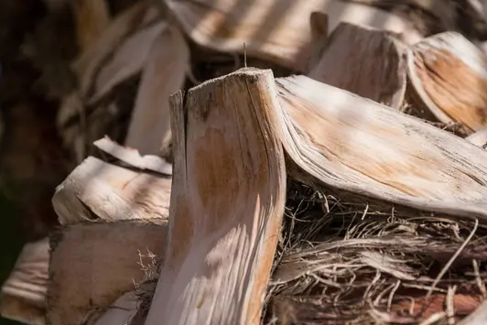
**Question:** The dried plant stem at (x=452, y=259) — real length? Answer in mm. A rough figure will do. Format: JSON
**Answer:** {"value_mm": 64}

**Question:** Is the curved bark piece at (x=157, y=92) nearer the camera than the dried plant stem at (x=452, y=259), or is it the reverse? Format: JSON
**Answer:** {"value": "dried plant stem"}

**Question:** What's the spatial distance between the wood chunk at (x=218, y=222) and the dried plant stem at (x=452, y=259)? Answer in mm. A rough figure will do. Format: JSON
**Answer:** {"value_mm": 166}

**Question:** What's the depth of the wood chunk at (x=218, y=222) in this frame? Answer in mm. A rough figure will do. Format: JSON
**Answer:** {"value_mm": 833}

